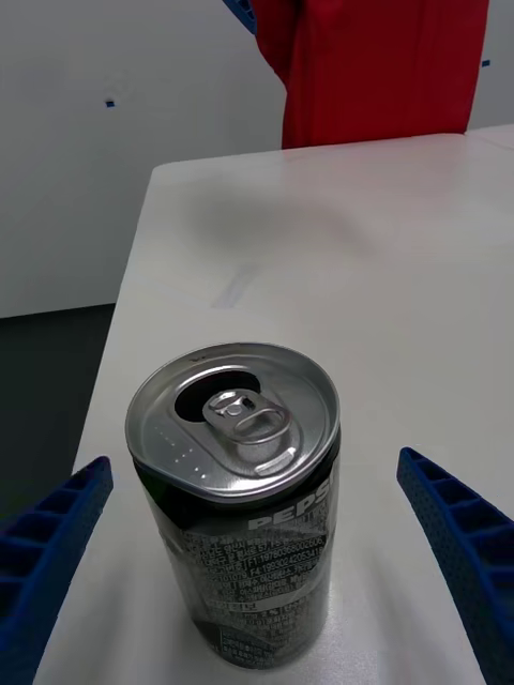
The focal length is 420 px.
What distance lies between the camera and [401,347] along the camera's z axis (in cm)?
27.6

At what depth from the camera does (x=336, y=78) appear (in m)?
0.738

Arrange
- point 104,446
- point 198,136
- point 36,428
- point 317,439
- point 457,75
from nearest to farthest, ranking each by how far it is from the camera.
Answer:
point 317,439, point 104,446, point 457,75, point 36,428, point 198,136

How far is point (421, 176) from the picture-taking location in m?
0.592

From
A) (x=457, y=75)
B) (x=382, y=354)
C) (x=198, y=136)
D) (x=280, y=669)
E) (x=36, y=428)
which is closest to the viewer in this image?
(x=280, y=669)

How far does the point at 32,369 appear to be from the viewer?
1.502 meters

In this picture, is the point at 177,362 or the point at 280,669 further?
the point at 280,669

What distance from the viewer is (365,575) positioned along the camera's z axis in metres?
0.160

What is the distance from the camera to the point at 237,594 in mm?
106

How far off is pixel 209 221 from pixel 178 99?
1.126 meters

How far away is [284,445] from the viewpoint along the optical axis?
3.57 inches

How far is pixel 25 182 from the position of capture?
146.8cm

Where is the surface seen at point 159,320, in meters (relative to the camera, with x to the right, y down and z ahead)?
(-0.071, -0.019, 0.321)

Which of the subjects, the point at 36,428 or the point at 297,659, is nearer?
the point at 297,659

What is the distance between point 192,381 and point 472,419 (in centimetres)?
17.6

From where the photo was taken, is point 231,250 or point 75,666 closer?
point 75,666

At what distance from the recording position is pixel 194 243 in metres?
0.437

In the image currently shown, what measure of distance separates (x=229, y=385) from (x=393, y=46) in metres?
0.833

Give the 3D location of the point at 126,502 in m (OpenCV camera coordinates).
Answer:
(-0.058, 0.073, 0.194)

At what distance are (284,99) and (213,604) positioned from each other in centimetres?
156.3

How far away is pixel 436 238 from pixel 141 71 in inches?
51.03

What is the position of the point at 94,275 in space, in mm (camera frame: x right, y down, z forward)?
(-631, -281, 1680)

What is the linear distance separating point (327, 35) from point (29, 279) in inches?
55.99
